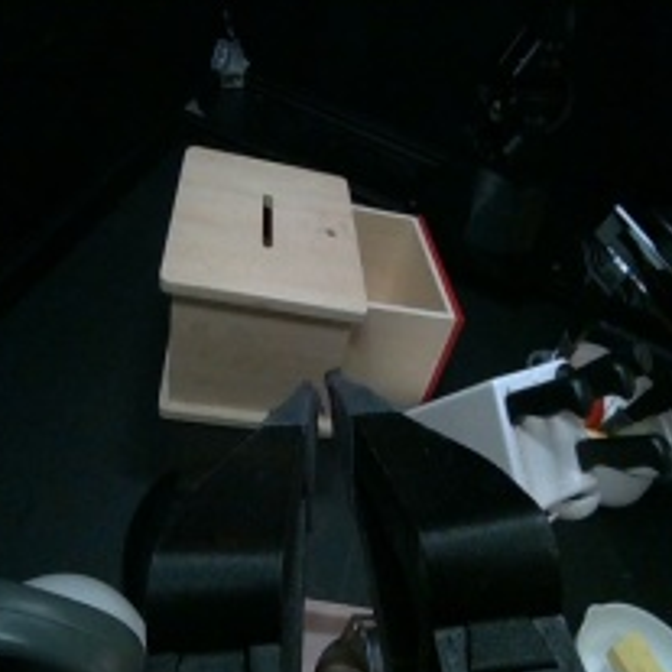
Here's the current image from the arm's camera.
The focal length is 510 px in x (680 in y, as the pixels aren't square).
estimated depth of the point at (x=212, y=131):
66.7 centimeters
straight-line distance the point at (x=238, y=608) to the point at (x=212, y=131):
65.9 centimeters
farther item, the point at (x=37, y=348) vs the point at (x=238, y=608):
The point at (x=37, y=348)
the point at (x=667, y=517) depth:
46.8 centimeters
